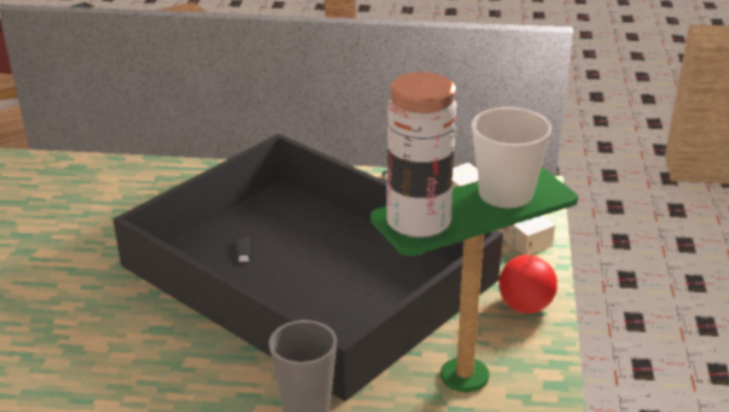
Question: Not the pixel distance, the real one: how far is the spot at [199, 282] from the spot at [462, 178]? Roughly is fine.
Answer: 435 mm.

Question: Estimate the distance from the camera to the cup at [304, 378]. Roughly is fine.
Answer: 1076 mm.

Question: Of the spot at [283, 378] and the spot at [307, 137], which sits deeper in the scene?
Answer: The spot at [307, 137].

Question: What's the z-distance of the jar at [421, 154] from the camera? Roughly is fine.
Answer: 959 mm.

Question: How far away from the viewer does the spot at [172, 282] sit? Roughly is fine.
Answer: 1309 mm.

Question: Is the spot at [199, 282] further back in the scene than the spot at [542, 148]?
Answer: Yes.

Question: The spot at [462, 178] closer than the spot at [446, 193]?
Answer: No.

